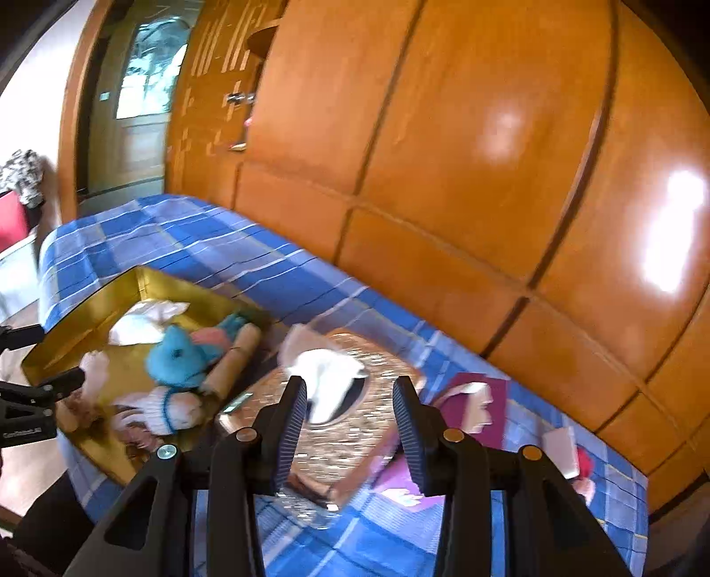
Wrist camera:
Estimate how far from the lens the tissue box at (339, 421) is.
[1] 7.5 inches
[2] 1.3 inches
[3] 2.3 inches
[4] 4.2 inches
Answer: [1]
Which one is farther, camera-wise: the surface at (502, 287) or the surface at (391, 232)?
[1] the surface at (502, 287)
[2] the surface at (391, 232)
Answer: [2]
what is distance of the surface at (501, 350) to the camera
[1] 5.9 inches
[2] 33.5 inches
[3] 10.6 inches
[4] 18.8 inches
Answer: [4]
